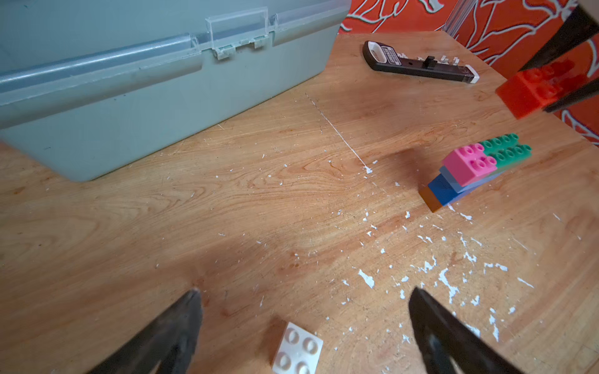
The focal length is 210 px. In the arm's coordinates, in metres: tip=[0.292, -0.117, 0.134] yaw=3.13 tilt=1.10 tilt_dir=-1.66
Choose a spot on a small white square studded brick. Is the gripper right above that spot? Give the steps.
Small white square studded brick: pixel (298, 347)
Going straight down, the gripper lands at: (282, 320)
Offset right in the picture ~ 0.011 m
Offset up in the picture ~ -0.018 m
Picture right, in the arm's axes = (cos(yaw), sin(yaw)) = (cos(3.13), sin(3.13)) = (-1.000, 0.012)
Picture up, in the arm's axes = (-sin(yaw), cos(yaw)) = (-0.012, -1.000)
Move = offset right * picture right + offset up * picture up = 0.011 * (-1.000, 0.012) + (-0.018) * (-0.012, -1.000) = (-0.011, 0.018) m
Target = tip + move = (0.292, -0.117) + (-0.011, 0.018) = (0.281, -0.099) m
Length of the move = sqrt((-0.011)**2 + 0.018**2) = 0.021 m
Lined up (within 0.02 m)? 0.021 >= 0.02, so no
